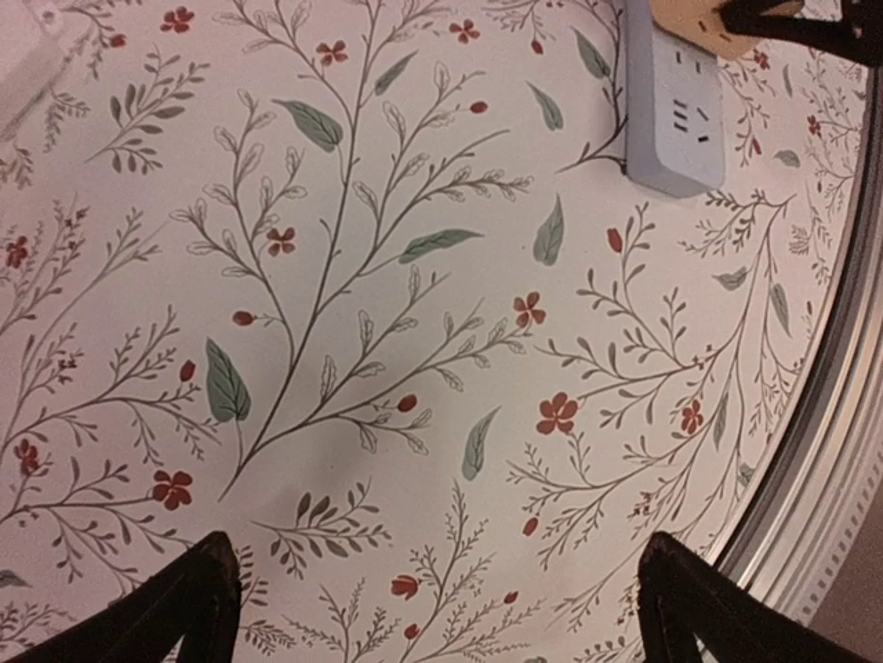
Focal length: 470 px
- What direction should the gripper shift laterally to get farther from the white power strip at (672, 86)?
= left
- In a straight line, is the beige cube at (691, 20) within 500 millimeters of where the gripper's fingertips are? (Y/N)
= Y
